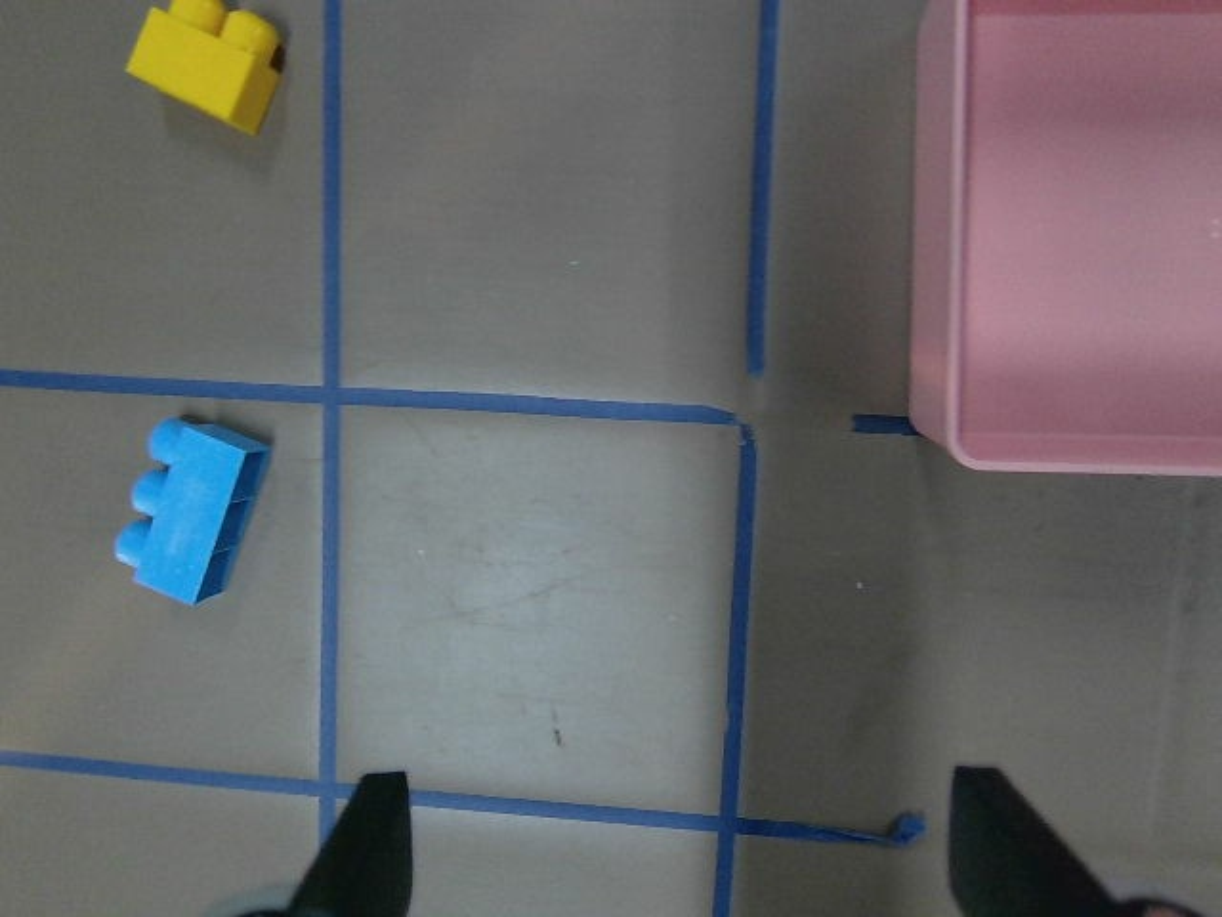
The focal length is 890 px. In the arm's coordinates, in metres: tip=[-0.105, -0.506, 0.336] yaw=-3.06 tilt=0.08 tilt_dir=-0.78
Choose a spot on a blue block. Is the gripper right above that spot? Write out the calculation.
Blue block: at (197, 501)
Going straight down, the gripper lands at: (674, 529)
Error right in the image ≈ -0.263 m
Error up in the image ≈ 0.025 m
Image right, in the arm's axes = (cos(yaw), sin(yaw)) = (cos(-3.06), sin(-3.06)) = (-0.997, -0.082)
Image up, in the arm's axes = (-sin(yaw), cos(yaw)) = (0.082, -0.997)
Move = error right × image right + error up × image up = -0.263 × (-0.997, -0.082) + 0.025 × (0.082, -0.997) = (0.264, -0.003) m
New position = tip + move = (-0.105, -0.506) + (0.264, -0.003) = (0.159, -0.509) m
Distance to move = √(0.264² + (-0.003)²) = 0.264 m
Lined up (within 0.02 m)? 0.264 ≥ 0.02, so no
